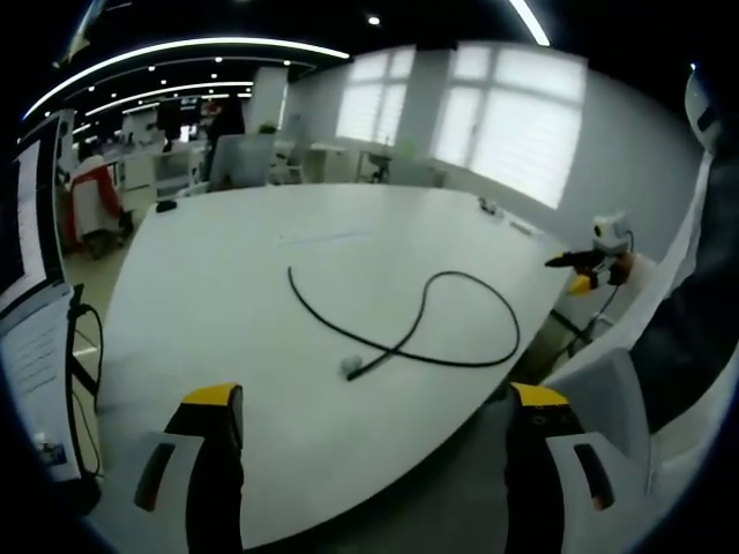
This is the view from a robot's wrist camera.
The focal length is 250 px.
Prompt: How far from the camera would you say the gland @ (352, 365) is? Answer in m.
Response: The camera is 0.340m from the gland @ (352, 365).

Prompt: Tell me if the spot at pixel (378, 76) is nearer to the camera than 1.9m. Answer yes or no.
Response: No.

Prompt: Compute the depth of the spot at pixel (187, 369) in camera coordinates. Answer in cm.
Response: That's 26.3cm.

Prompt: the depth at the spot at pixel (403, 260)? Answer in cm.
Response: Estimated at 66.5cm.

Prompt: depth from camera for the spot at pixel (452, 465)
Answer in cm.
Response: 23.2cm.

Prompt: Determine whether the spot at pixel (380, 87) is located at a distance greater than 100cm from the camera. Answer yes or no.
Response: Yes.

